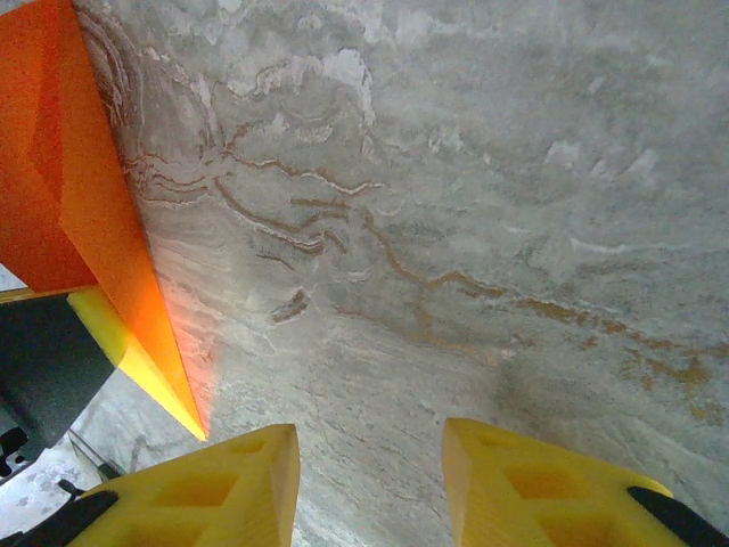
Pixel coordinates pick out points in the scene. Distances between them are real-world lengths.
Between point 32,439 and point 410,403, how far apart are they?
152 millimetres

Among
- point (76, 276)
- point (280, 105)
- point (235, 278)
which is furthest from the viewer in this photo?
point (76, 276)

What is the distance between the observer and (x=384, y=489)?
5.44 inches

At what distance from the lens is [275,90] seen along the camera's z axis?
0.374 feet

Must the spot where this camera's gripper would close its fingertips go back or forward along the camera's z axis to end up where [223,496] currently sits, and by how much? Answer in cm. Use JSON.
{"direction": "back", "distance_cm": 2.1}

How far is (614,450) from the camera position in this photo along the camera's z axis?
0.270 feet

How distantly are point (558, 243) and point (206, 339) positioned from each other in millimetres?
160

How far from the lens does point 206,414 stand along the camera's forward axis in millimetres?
226

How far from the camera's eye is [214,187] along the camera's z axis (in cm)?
14.9

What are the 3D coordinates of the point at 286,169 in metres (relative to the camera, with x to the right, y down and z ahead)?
(-0.022, -0.028, 0.121)

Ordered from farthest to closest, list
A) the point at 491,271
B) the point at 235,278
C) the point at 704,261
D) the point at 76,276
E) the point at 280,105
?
the point at 76,276 → the point at 235,278 → the point at 280,105 → the point at 491,271 → the point at 704,261

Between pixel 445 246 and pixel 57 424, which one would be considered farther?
pixel 57 424

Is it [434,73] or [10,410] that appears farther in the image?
[10,410]

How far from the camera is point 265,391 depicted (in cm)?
17.2

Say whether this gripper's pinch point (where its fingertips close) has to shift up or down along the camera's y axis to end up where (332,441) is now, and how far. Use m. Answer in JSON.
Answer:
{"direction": "down", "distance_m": 0.021}

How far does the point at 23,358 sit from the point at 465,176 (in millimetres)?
170

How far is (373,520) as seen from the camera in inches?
5.86

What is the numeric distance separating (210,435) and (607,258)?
0.22m

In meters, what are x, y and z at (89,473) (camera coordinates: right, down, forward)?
(-0.391, 0.282, 0.622)

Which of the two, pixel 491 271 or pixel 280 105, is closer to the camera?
pixel 491 271

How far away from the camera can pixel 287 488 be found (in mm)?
84

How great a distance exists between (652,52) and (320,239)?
3.23 inches

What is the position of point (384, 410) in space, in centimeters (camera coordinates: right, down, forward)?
(0.5, 3.9, 12.6)

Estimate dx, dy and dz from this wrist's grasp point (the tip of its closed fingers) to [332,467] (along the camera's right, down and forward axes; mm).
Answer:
(-13, 33, 63)

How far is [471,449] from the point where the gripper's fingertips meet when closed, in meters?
0.03

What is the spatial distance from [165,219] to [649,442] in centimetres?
17.9

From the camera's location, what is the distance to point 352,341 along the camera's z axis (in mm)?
125
